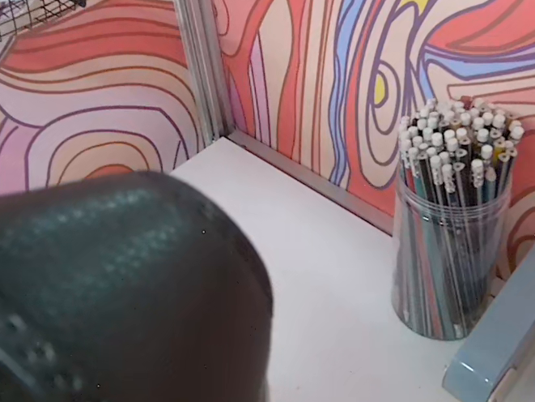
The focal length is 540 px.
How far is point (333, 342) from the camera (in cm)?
50.0
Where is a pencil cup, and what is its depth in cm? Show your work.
Position in the image: (443, 235)
Edges: (395, 254), (493, 265)
Apparent span = sqrt((493 - 395)**2 + (265 - 254)**2) = 99 px
Real span ~ 7.8 cm
Depth = focal length * real span / apparent span = 540 * 7.8 / 99 = 42.5 cm
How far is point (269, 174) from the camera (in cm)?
68.7
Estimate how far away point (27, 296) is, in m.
0.07
